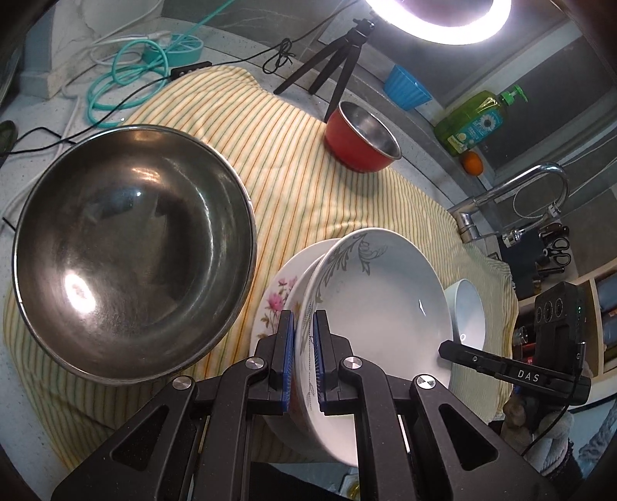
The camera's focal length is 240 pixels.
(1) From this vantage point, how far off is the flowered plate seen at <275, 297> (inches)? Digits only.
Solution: 6.4
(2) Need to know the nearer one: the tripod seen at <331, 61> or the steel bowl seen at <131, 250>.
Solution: steel bowl
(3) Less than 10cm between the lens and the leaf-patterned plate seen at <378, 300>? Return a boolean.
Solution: False
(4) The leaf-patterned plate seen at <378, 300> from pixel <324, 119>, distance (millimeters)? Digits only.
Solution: 341
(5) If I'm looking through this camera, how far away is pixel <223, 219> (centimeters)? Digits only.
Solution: 13.3
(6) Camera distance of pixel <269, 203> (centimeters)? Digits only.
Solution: 22.0
